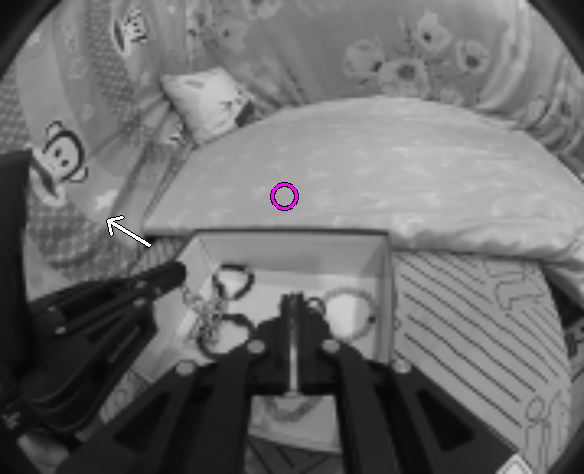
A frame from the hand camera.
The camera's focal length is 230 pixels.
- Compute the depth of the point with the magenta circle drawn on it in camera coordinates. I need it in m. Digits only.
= 0.335
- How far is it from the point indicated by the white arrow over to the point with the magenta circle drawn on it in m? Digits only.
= 0.380
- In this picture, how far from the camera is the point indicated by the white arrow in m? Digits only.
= 0.359
